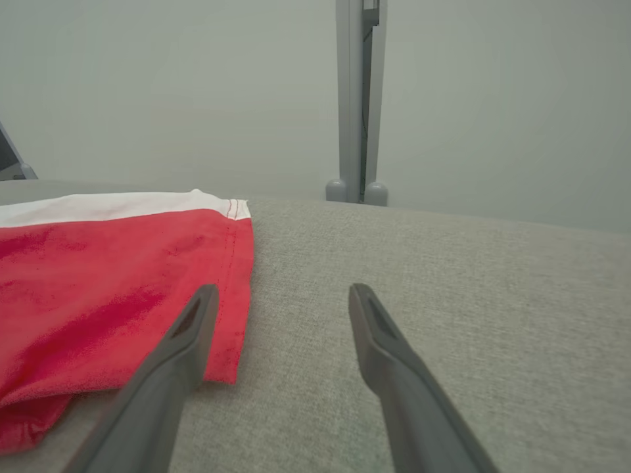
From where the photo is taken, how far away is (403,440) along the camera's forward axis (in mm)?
65

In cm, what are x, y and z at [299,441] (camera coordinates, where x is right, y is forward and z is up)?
(-0.6, 10.9, -7.3)

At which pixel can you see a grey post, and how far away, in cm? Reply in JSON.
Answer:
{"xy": [355, 99], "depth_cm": 54.7}

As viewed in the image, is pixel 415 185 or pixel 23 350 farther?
pixel 415 185

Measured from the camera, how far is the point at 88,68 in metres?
0.651

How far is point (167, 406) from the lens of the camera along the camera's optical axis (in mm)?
63

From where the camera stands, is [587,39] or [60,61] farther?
[60,61]

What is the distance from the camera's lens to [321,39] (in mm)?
509

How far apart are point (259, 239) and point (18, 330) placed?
0.147 metres

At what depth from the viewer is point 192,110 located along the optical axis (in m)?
0.635

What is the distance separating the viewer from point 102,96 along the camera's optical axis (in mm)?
682

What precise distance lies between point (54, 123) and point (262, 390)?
3.232 ft

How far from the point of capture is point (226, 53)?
21.98 inches

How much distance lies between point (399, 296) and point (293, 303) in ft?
0.184

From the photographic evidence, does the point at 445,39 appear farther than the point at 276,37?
No

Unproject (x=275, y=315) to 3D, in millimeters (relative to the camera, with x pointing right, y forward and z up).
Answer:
(-22, 163, -41)

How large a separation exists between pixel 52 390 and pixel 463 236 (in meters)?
0.239

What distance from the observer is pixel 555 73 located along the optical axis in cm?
44.6

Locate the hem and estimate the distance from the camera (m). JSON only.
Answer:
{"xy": [231, 275], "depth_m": 0.168}
